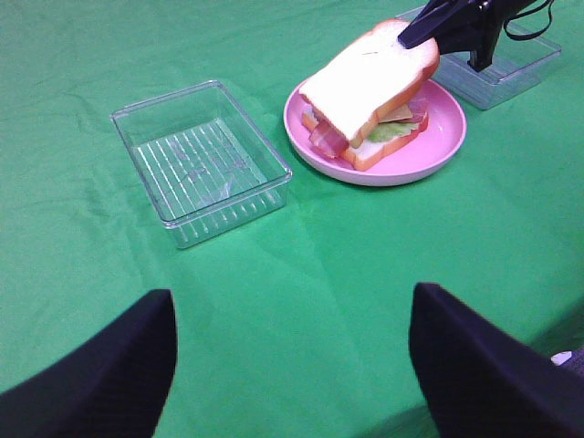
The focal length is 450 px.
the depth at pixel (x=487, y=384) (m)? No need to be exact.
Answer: Roughly 0.08 m.
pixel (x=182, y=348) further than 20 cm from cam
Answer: yes
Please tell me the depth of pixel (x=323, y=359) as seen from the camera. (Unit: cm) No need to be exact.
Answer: I'd estimate 37 cm.
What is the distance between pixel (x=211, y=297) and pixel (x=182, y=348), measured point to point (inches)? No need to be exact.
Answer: ~2 in
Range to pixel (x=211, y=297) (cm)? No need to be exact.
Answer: It's about 41 cm away.
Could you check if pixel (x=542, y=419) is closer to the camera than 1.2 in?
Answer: no
